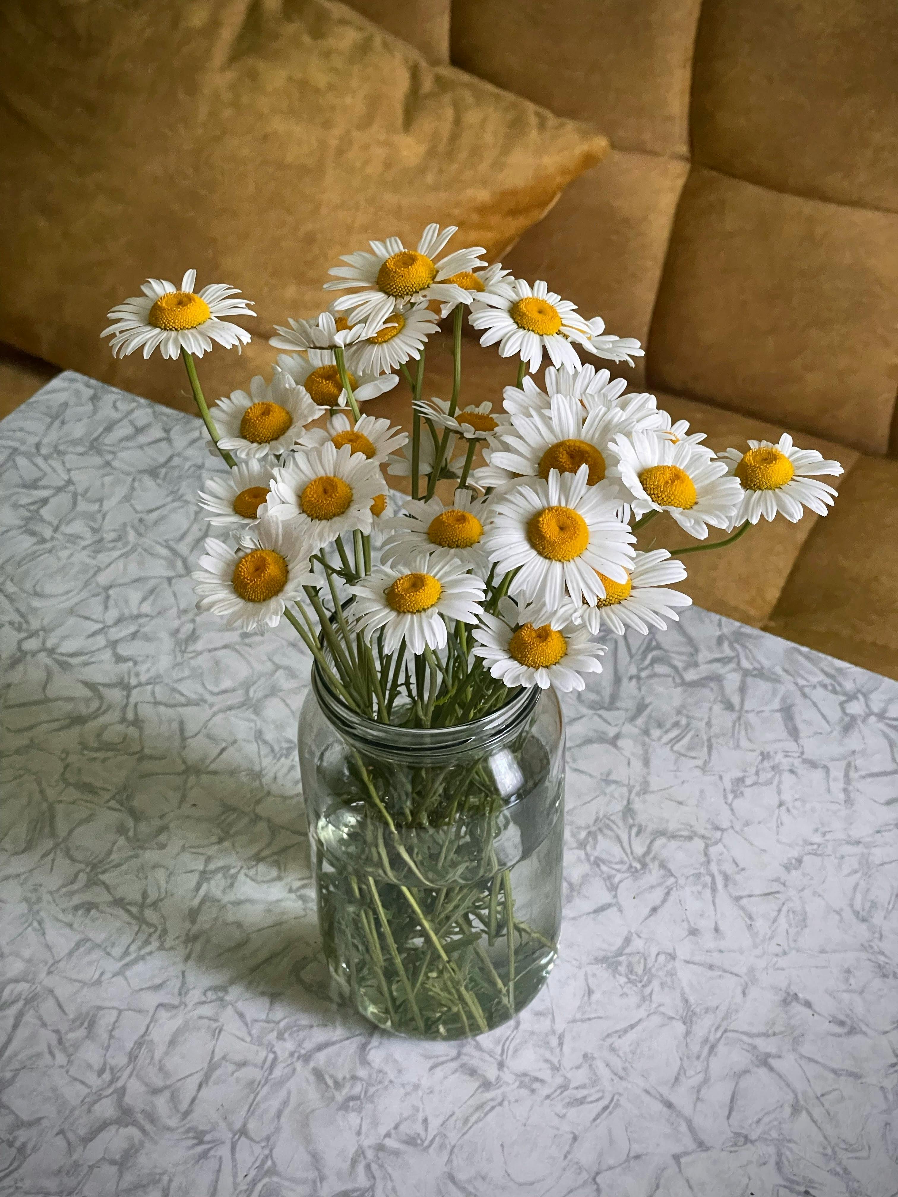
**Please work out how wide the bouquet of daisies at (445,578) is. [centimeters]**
approx. 22.0 cm

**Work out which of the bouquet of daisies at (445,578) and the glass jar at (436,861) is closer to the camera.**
the bouquet of daisies

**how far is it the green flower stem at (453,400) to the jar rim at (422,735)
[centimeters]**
approx. 11.9 cm

